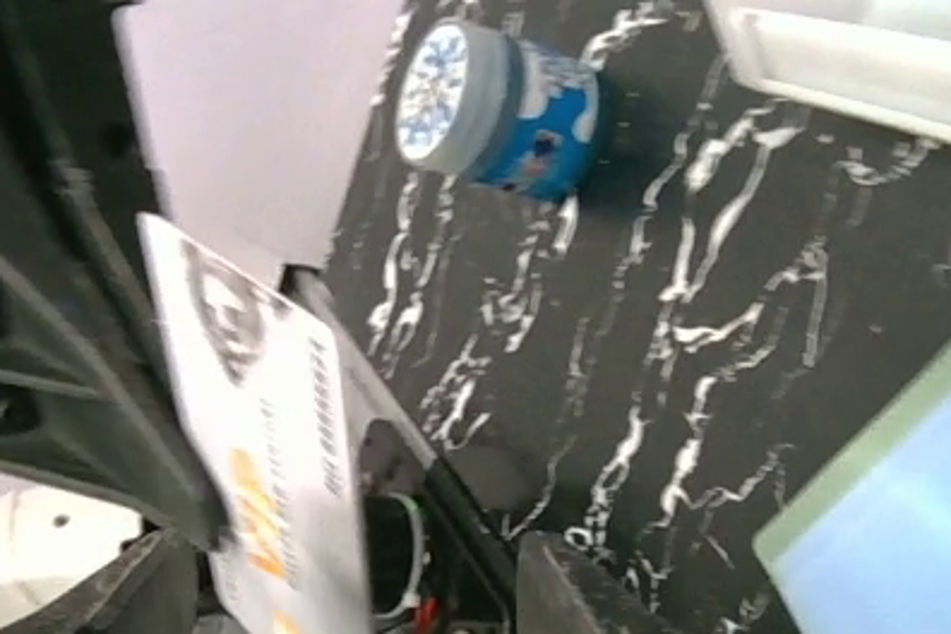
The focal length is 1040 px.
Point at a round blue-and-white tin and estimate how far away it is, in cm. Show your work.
Location: (503, 104)
Opposite edges: (401, 83), (596, 136)
Size in pixels = √((596 − 401)² + (136 − 83)²) = 202 px
Physical size ≈ 9.2 cm
Distance from the camera = focal length × physical size / size in pixels = 1040 × 9.2 / 202 = 47.4 cm
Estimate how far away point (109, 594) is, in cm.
11.2
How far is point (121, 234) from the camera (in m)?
0.199
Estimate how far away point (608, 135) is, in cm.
44.9
